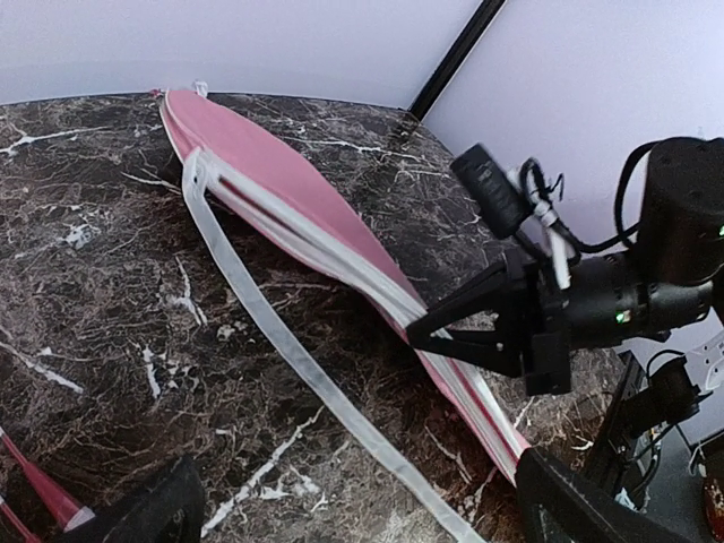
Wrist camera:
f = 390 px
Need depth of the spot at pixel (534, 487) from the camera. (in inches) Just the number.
3.0

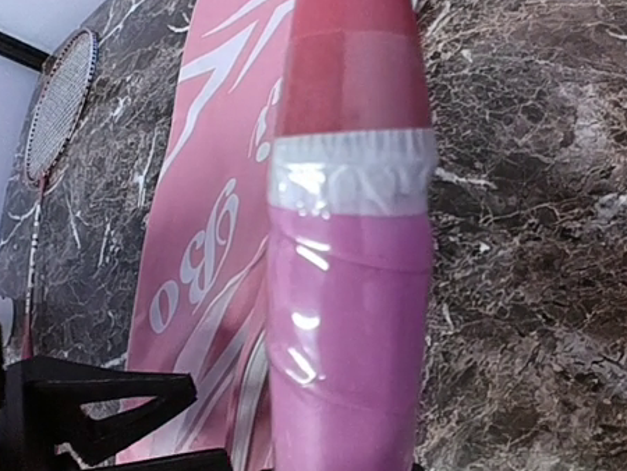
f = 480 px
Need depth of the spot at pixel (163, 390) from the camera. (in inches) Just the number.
8.0

